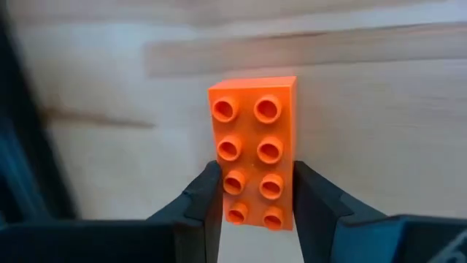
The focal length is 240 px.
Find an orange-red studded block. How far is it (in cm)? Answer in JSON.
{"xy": [252, 102], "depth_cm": 8.2}
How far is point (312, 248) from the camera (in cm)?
7.6
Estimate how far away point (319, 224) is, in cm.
7.1
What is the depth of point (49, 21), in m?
0.119
